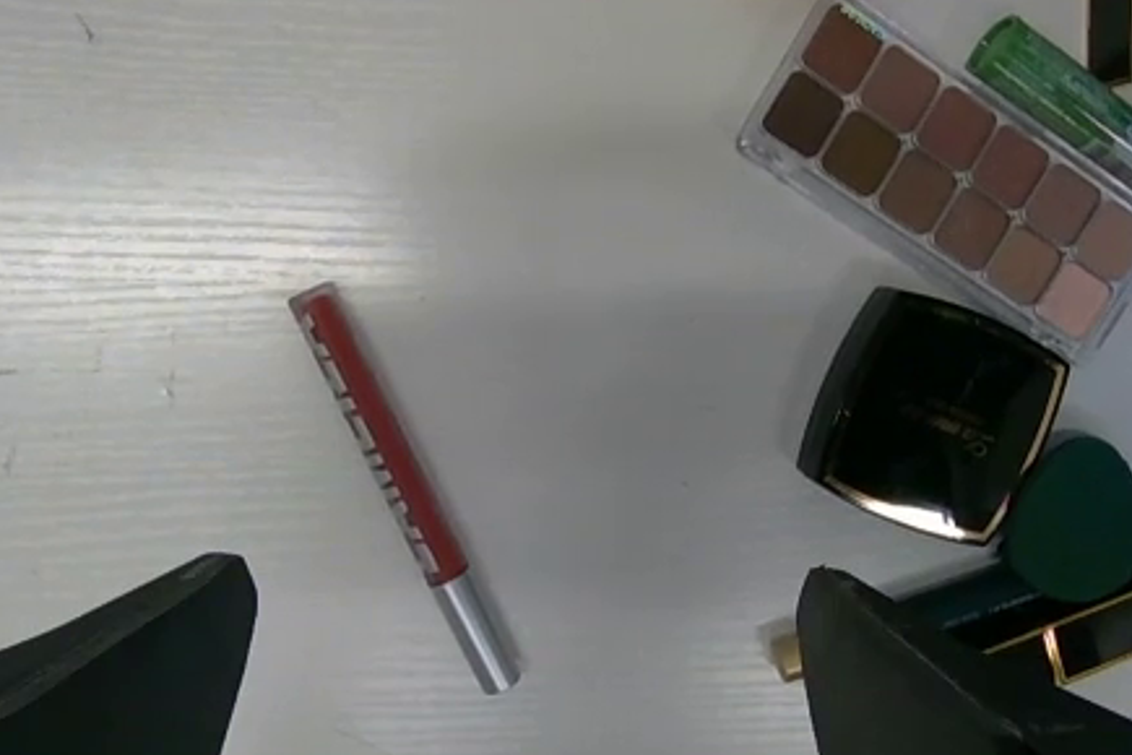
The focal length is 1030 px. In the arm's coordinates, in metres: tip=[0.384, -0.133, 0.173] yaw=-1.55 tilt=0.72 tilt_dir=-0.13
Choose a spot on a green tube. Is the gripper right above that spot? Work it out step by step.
Green tube: at (1018, 63)
Spot straight below the gripper: (468, 435)
Gap right in the image ~ 0.155 m
Gap up in the image ~ 0.109 m
Image right, in the arm's axes = (cos(yaw), sin(yaw)) = (cos(-1.55), sin(-1.55)) = (0.021, -1.000)
Image up, in the arm's axes = (-sin(yaw), cos(yaw)) = (1.000, 0.021)
Move = gap right * image right + gap up * image up = 0.155 * (0.021, -1.000) + 0.109 * (1.000, 0.021) = (0.112, -0.153) m
New position = tip + move = (0.384, -0.133) + (0.112, -0.153) = (0.496, -0.286) m
Length of the move = sqrt(0.112**2 + (-0.153)**2) = 0.190 m
Lined up (within 0.02 m)? 0.190 >= 0.02, so no
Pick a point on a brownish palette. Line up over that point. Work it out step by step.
Brownish palette: at (862, 123)
Spot straight below the gripper: (468, 435)
Gap right in the image ~ 0.113 m
Gap up in the image ~ 0.092 m
Image right, in the arm's axes = (cos(yaw), sin(yaw)) = (cos(-1.55), sin(-1.55)) = (0.021, -1.000)
Image up, in the arm's axes = (-sin(yaw), cos(yaw)) = (1.000, 0.021)
Move = gap right * image right + gap up * image up = 0.113 * (0.021, -1.000) + 0.092 * (1.000, 0.021) = (0.094, -0.111) m
New position = tip + move = (0.384, -0.133) + (0.094, -0.111) = (0.478, -0.244) m
Length of the move = sqrt(0.094**2 + (-0.111)**2) = 0.145 m
Lined up to begin with (within 0.02 m)? 0.145 >= 0.02, so no
